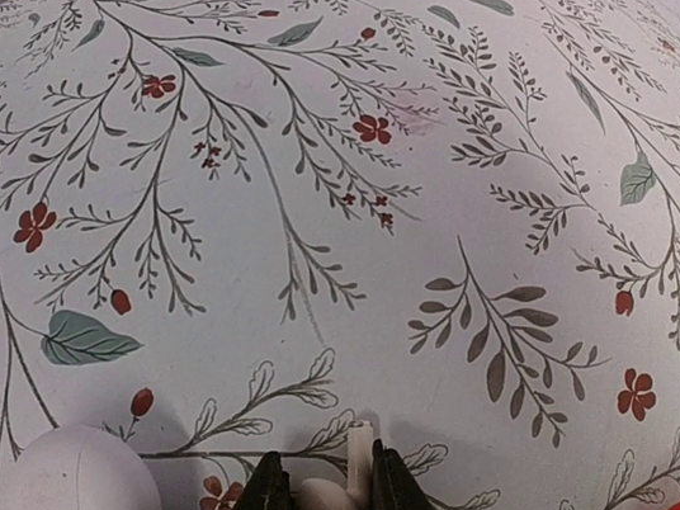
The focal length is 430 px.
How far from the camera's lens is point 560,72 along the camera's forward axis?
0.593 feet

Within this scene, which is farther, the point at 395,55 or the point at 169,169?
the point at 395,55

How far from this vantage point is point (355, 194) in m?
0.137

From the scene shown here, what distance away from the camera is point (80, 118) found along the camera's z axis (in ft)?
0.488

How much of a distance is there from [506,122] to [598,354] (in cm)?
9.5

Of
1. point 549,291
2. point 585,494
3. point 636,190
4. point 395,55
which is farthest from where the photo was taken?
point 395,55

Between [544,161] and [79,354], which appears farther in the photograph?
[544,161]

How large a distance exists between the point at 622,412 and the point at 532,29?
0.194 meters

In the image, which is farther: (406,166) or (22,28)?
(22,28)

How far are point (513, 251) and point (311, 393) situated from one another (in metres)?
0.076

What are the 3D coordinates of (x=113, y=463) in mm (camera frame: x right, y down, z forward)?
(-49, 46, 78)

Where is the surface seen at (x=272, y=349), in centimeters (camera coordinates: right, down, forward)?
(-1.8, 2.5, 11.2)

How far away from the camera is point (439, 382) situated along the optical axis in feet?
0.362

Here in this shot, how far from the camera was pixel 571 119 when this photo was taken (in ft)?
0.538

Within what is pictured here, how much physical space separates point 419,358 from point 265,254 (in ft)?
0.173

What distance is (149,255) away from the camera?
0.401 ft

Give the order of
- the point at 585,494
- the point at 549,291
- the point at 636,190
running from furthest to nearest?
the point at 636,190
the point at 549,291
the point at 585,494

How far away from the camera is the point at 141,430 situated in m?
0.098

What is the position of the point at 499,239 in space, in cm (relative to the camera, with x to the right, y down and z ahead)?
(5.1, -0.5, 13.2)

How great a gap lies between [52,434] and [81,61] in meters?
0.171

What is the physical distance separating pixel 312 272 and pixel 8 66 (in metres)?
0.204

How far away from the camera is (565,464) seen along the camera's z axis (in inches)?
3.93

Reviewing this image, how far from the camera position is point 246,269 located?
0.122 m
